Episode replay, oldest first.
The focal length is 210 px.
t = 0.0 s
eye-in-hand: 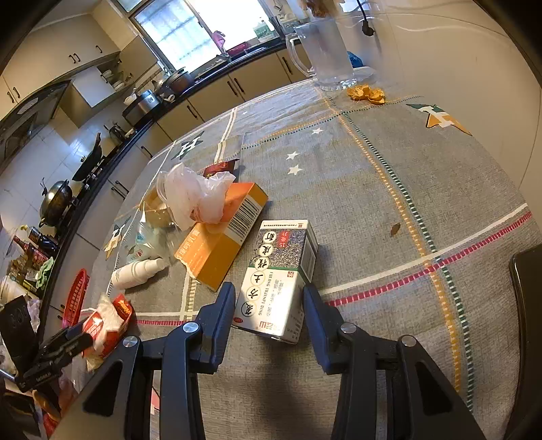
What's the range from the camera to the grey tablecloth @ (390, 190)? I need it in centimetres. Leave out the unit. 15.3
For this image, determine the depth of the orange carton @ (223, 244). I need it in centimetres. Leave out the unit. 17.6
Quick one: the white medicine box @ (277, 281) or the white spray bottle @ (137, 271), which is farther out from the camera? white spray bottle
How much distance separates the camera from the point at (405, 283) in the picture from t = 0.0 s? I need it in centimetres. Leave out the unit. 11.0
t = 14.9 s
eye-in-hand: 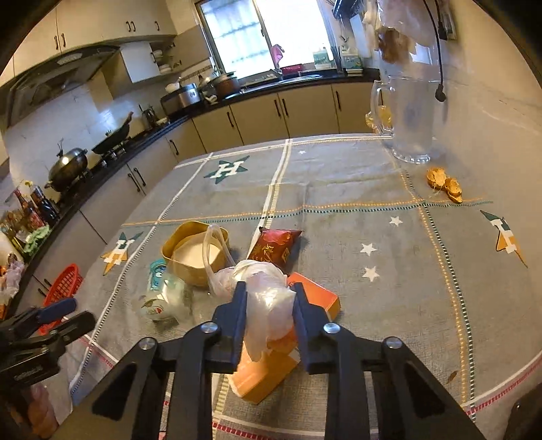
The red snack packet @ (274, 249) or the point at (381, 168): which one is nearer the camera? red snack packet @ (274, 249)
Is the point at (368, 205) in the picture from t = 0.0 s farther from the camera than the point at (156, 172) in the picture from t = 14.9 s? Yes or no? No
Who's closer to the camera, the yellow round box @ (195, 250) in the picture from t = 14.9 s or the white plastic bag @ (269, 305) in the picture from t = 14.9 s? white plastic bag
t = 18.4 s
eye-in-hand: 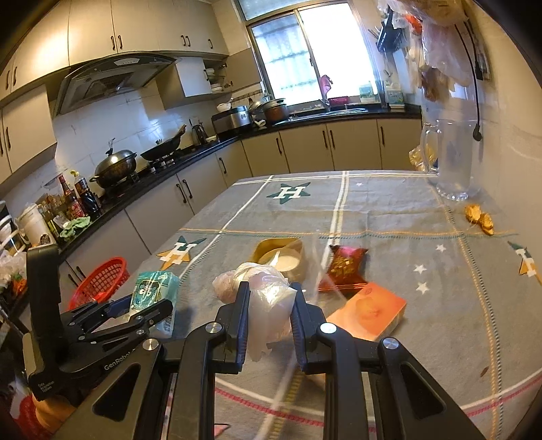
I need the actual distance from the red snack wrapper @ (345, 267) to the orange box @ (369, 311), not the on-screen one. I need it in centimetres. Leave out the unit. 6.0
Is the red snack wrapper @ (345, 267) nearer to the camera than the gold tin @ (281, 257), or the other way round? red snack wrapper
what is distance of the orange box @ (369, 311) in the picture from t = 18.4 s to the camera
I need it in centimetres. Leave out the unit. 15.5
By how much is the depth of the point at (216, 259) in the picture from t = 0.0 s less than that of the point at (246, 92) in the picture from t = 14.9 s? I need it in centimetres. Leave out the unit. 105.5
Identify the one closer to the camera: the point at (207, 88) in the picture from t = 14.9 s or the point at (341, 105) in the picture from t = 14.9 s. point at (341, 105) in the picture from t = 14.9 s
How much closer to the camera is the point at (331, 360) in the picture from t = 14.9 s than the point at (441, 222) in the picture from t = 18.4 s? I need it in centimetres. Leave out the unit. 18.0
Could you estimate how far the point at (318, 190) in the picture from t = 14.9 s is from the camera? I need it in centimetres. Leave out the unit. 28.2
